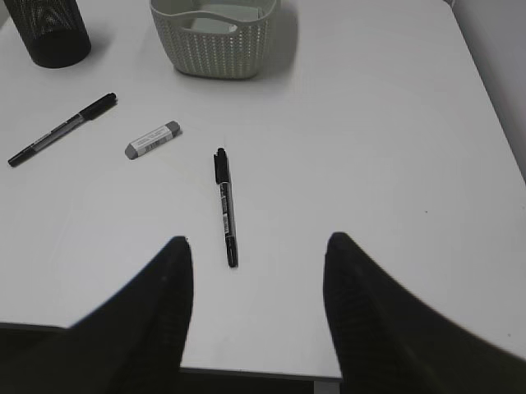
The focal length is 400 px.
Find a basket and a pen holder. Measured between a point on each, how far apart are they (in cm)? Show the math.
Basket: pixel (233, 53), depth ~ 48.3 cm
Pen holder: pixel (50, 25), depth ~ 48.9 cm
Difference in the image plane ~ 22.2 cm
Depth difference = 48.9 - 48.3 = 0.6 cm
Straight-line distance = sqrt(difference in the image plane**2 + depth difference**2) = sqrt(22.2**2 + 0.6**2) = 22.2 cm
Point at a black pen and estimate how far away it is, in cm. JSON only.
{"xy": [219, 159], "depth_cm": 43.0}
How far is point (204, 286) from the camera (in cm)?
35.1
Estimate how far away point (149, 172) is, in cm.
42.7
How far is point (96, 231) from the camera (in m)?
0.382
